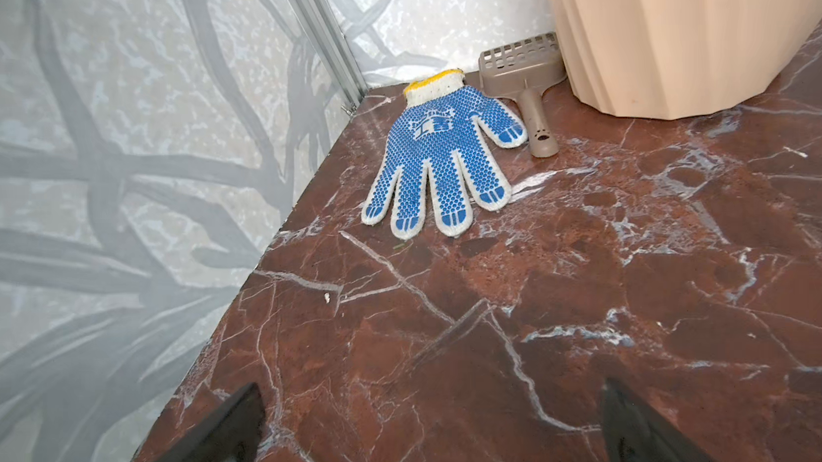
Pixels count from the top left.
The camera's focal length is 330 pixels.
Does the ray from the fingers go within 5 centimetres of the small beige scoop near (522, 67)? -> No
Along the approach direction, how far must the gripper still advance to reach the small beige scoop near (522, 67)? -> The small beige scoop near (522, 67) is 0.287 metres ahead.
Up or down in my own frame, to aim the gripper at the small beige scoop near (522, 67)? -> In gripper coordinates, pointing straight at the small beige scoop near (522, 67) requires the gripper to move up.
